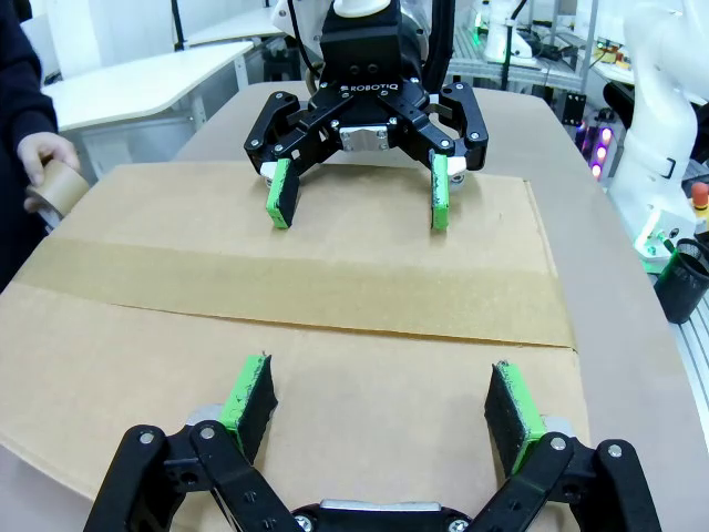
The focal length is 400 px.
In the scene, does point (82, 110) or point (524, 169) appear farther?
point (82, 110)

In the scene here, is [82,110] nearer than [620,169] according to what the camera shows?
No

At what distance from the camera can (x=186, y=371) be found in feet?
0.510

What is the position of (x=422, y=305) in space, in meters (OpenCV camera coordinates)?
(0.030, 0.015, 0.178)

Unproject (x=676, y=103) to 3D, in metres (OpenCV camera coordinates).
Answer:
(0.451, -0.237, 0.399)

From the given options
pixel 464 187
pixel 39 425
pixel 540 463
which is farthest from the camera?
pixel 464 187

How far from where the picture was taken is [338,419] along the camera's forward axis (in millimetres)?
140

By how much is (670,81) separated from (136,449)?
0.660 metres

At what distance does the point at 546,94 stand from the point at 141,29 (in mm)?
1840

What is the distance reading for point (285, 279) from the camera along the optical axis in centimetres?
19.2

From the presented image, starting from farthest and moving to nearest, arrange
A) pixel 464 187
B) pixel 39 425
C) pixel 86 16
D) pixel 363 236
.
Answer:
pixel 86 16 → pixel 464 187 → pixel 363 236 → pixel 39 425

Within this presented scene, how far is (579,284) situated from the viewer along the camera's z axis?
1.086ft

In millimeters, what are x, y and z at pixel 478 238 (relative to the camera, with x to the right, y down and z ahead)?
(68, -18, 218)

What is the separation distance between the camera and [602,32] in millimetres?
1213

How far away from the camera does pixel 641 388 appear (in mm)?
249

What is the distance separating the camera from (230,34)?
1.409 metres

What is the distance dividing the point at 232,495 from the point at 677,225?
0.695 meters

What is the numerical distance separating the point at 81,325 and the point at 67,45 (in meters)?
1.803

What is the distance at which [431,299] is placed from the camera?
7.16 inches

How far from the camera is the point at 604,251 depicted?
36.2 cm

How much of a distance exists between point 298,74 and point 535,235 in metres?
2.657

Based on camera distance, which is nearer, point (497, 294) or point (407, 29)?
point (497, 294)

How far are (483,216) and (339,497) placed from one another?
17.6 cm
